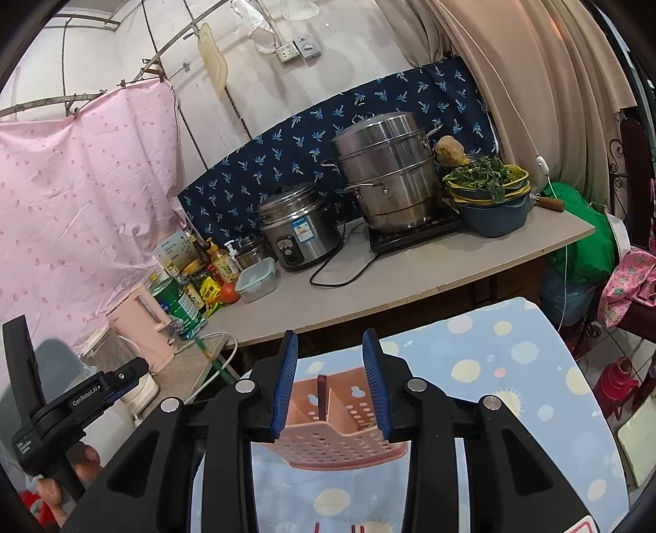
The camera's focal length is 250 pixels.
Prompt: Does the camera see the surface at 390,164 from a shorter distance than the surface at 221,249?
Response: Yes.

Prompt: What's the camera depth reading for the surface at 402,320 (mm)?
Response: The camera sees the surface at 402,320 at a depth of 645 mm.

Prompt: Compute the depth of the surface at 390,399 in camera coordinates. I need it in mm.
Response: The image puts the surface at 390,399 at a depth of 74 mm.

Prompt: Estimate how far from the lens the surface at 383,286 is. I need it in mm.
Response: The image puts the surface at 383,286 at a depth of 587 mm.

